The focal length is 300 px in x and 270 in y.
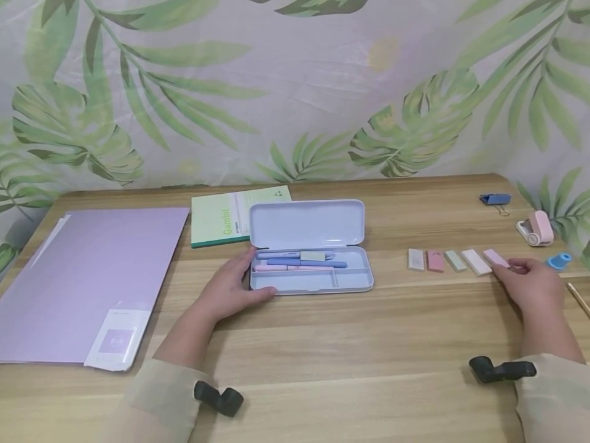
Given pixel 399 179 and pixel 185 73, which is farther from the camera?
pixel 399 179

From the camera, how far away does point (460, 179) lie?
71.4 cm

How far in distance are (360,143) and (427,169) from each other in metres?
0.196

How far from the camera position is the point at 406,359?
426 millimetres

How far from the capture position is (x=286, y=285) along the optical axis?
18.99 inches

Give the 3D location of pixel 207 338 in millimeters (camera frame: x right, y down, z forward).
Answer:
(-119, 177, 402)

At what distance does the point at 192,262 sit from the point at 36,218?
1.255ft

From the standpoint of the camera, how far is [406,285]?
1.655 feet

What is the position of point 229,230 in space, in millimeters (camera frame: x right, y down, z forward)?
(-126, 20, 570)

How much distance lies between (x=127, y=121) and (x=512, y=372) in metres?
0.668

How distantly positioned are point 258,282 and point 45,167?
49.9 centimetres

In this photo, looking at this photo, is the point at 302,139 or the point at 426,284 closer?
the point at 426,284

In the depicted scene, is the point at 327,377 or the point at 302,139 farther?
the point at 302,139

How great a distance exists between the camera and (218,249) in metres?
0.544

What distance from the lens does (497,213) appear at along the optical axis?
2.044ft

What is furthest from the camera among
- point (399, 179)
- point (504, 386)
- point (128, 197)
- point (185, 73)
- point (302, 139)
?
point (399, 179)

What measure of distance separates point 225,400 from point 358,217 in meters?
0.362

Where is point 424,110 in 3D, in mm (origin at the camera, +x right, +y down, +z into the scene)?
(234, -223, 547)

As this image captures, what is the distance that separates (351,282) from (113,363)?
0.364 meters

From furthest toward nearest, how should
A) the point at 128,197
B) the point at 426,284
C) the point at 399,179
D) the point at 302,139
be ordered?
the point at 399,179, the point at 128,197, the point at 302,139, the point at 426,284

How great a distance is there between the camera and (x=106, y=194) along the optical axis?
2.110 ft

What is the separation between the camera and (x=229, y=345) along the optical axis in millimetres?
423

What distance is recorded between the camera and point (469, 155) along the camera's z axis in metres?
0.662
